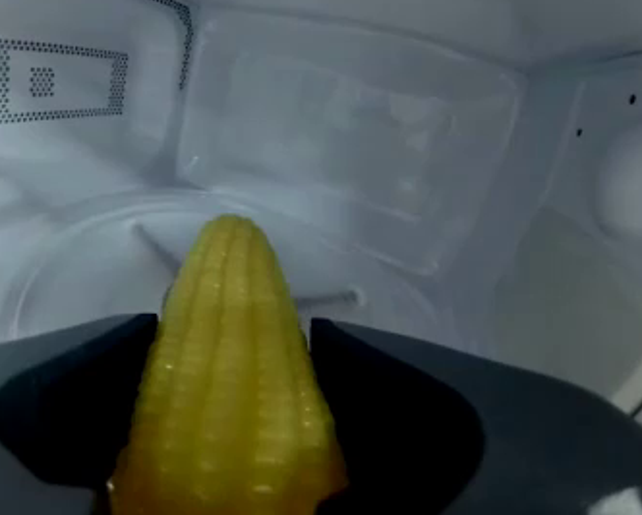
camera proximity the corn at (227, 393) vs pixel (393, 53) = The corn at (227, 393)
camera proximity pixel (219, 287) vs pixel (176, 184) = Pixel (219, 287)
camera proximity pixel (219, 359) vs pixel (207, 2) = Pixel (219, 359)
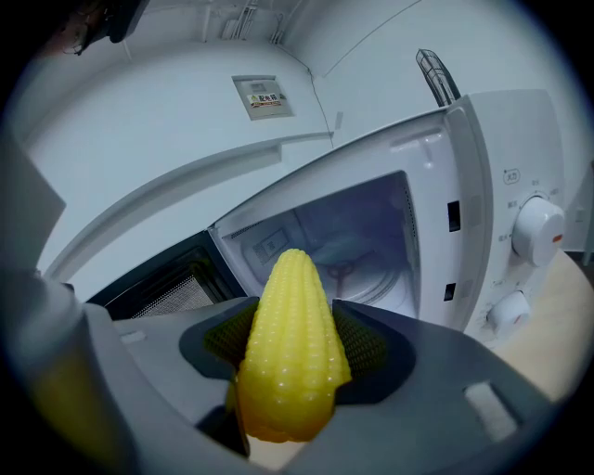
camera proximity pixel (330, 136) vs pixel (334, 153) = Pixel (334, 153)
camera proximity pixel (200, 193) vs pixel (309, 238) = Pixel (309, 238)
camera proximity pixel (262, 134) vs pixel (174, 273) = Pixel (174, 273)
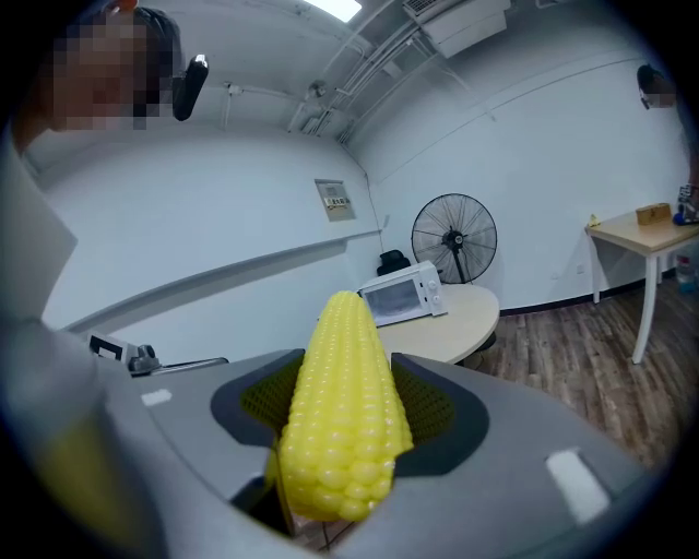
camera proximity the corn at (342, 416) vs the white microwave at (402, 294) = The corn
camera proximity pixel (492, 348) vs pixel (409, 132) = Pixel (492, 348)
camera proximity pixel (239, 212) vs pixel (359, 170) = Pixel (239, 212)
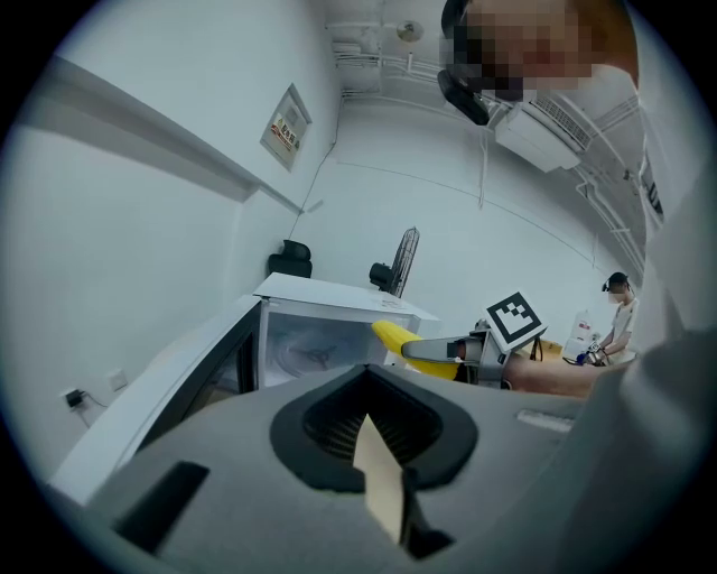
camera proximity the turntable at (307, 353) vs pixel (503, 281) = The turntable at (307, 353)
camera proximity pixel (484, 379) vs pixel (462, 284) = Pixel (484, 379)
camera proximity pixel (257, 312) vs pixel (340, 224) = Pixel (257, 312)
